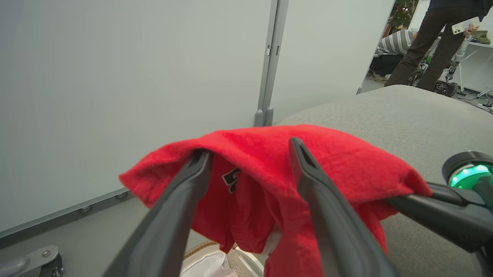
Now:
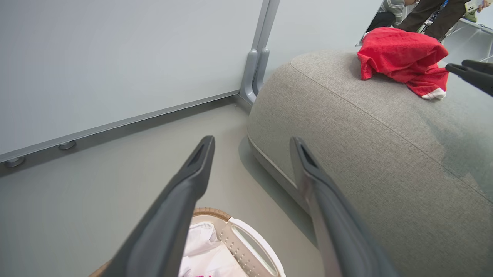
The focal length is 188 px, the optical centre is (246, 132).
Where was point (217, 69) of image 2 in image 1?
[231, 129]
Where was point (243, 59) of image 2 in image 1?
[252, 119]
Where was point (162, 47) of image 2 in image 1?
[189, 121]
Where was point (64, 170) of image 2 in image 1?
[119, 214]
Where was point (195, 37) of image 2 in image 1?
[212, 111]
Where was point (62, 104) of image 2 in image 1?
[123, 166]
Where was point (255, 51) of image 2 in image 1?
[261, 111]
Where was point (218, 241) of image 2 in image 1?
[230, 268]
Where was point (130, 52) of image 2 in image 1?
[168, 128]
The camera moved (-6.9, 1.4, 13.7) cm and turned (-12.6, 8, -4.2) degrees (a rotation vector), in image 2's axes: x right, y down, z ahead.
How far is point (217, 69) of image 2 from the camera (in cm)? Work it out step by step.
In image 1: (231, 129)
Lens distortion: small
Corrected for the turn = (231, 129) rotated by (12.6, -8, 4.2) degrees = (205, 84)
Disparity in y = 84 - 69 = 15 px
Pixels from centre = 84 - 132 = -48 px
Depth = (focal length * move down - pixels from centre * move ahead) / disparity = (188 * 1.4 - (-48) * 13.7) / 15 = (263.2 - (-657.6)) / 15 = 920.8 / 15 = 61.4 cm
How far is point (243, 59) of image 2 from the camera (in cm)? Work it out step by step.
In image 1: (252, 119)
Lens distortion: small
Corrected for the turn = (252, 119) rotated by (12.6, -8, 4.2) degrees = (228, 75)
Disparity in y = 75 - 59 = 16 px
Pixels from centre = 75 - 132 = -57 px
Depth = (focal length * move down - pixels from centre * move ahead) / disparity = (188 * 1.4 - (-57) * 13.7) / 16 = (263.2 - (-780.9)) / 16 = 1044.1 / 16 = 65.3 cm
